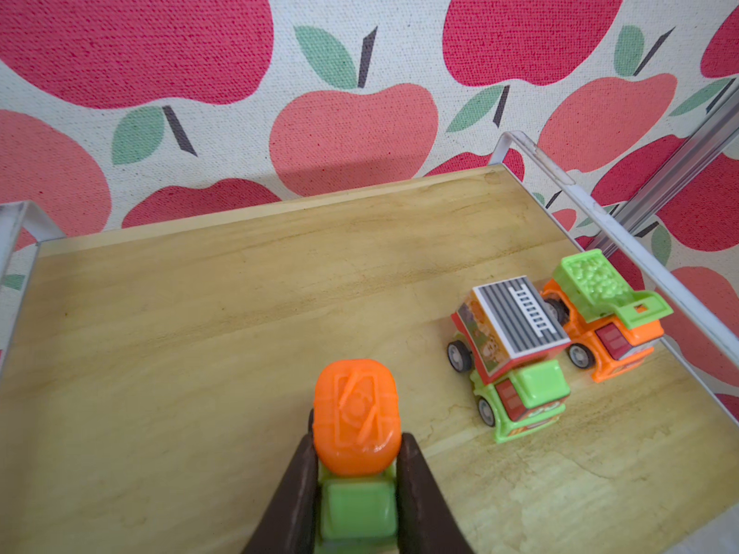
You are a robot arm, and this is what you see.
the truck at pixel [356, 412] to the surface at [7, 259] straight line (mm): 154
distance camera to the truck at pixel [356, 412] (mm): 86
closer one (the surface at [389, 282], the wall at pixel [160, 58]): surface at [389, 282]
the surface at [121, 379] / the wall at pixel [160, 58] distance (mm): 228
